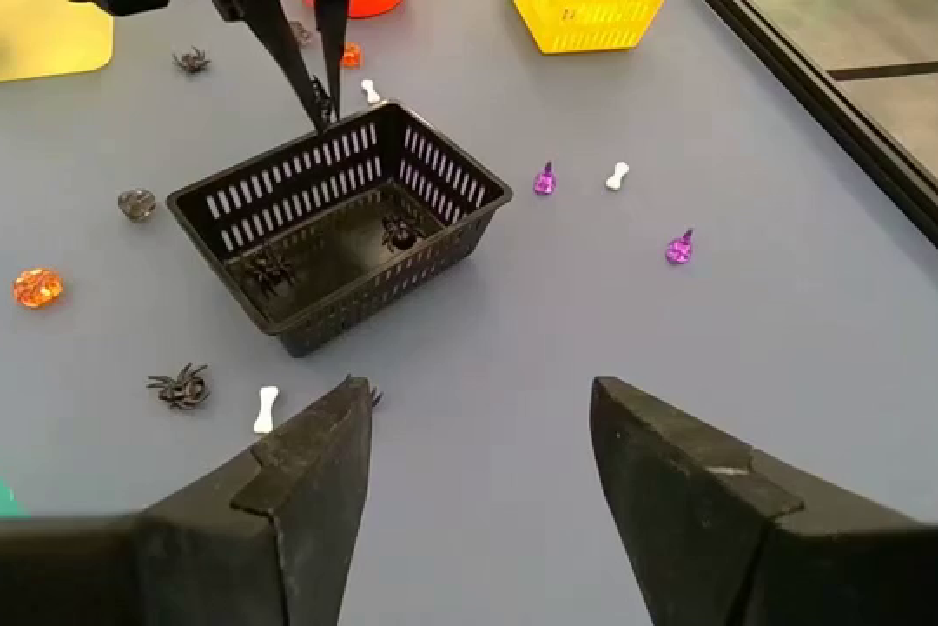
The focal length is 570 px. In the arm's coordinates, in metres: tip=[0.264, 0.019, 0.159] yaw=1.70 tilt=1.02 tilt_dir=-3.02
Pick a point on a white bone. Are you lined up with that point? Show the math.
White bone: at (264, 409)
Spot straight below the gripper: (452, 595)
Offset right in the picture: about -0.092 m
Offset up in the picture: about 0.083 m
Picture right, in the arm's axes = (cos(yaw), sin(yaw)) = (cos(1.70), sin(1.70)) = (-0.129, 0.992)
Picture up, in the arm's axes = (-sin(yaw), cos(yaw)) = (-0.992, -0.129)
Move = offset right * picture right + offset up * picture up = -0.092 * (-0.129, 0.992) + 0.083 * (-0.992, -0.129) = (-0.070, -0.102) m
Target = tip + move = (0.264, 0.019) + (-0.070, -0.102) = (0.194, -0.083) m
Distance to move = sqrt((-0.070)^2 + (-0.102)^2) = 0.124 m
Lined up (within 0.02 m)? 0.124 >= 0.02, so no
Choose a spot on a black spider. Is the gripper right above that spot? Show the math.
Black spider: at (178, 383)
Spot straight below the gripper: (452, 595)
Offset right in the picture: about -0.140 m
Offset up in the picture: about 0.098 m
Picture right, in the arm's axes = (cos(yaw), sin(yaw)) = (cos(1.70), sin(1.70)) = (-0.129, 0.992)
Picture up, in the arm's axes = (-sin(yaw), cos(yaw)) = (-0.992, -0.129)
Move = offset right * picture right + offset up * picture up = -0.140 * (-0.129, 0.992) + 0.098 * (-0.992, -0.129) = (-0.079, -0.152) m
Target = tip + move = (0.264, 0.019) + (-0.079, -0.152) = (0.185, -0.133) m
Distance to move = sqrt((-0.079)^2 + (-0.152)^2) = 0.171 m
Lined up (within 0.02 m)? 0.171 >= 0.02, so no
